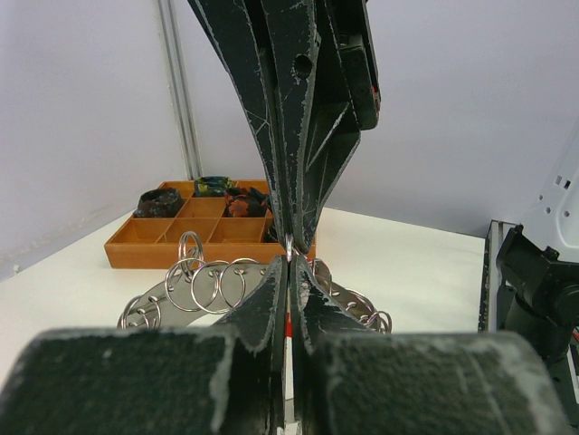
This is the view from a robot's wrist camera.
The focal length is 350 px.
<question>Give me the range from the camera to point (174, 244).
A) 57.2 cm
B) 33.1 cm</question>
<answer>A) 57.2 cm</answer>
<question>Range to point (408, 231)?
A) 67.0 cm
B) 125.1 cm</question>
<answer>A) 67.0 cm</answer>
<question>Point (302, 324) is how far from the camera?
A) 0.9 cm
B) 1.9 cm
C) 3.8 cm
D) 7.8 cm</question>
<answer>D) 7.8 cm</answer>
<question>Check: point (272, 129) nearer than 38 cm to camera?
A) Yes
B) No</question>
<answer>A) Yes</answer>
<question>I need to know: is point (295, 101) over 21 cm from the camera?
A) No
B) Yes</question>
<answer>A) No</answer>
